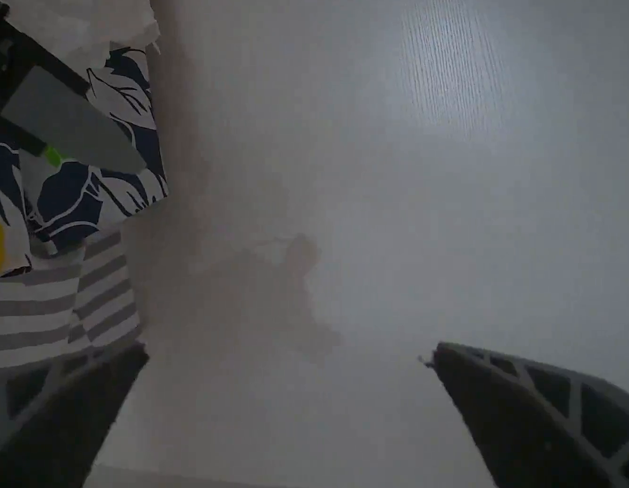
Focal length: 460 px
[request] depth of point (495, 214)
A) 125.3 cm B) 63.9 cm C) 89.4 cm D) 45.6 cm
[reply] D
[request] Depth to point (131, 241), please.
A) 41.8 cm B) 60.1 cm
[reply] B
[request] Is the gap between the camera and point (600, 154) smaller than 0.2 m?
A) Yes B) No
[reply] B
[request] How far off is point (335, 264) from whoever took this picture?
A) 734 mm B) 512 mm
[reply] B
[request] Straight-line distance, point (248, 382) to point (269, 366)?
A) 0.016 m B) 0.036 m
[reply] B
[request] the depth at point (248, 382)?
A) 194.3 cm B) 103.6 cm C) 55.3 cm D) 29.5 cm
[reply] C
